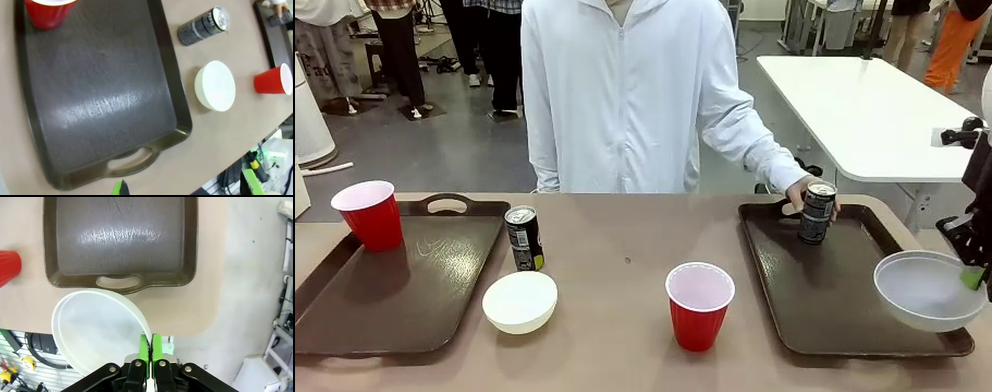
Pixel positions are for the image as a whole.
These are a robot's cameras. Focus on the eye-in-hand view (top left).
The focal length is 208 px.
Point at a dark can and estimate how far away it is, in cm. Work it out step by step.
Position in the image: (202, 25)
Opposite edges: (197, 16), (208, 37)
Span in pixels = √((208 − 197)² + (37 − 16)²) = 24 px
True span ≈ 4.8 cm
Depth = focal length × true span ÷ span in pixels = 208 × 4.8 ÷ 24 = 41.6 cm
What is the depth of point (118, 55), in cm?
36.5
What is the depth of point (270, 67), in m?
0.706
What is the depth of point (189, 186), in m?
0.426
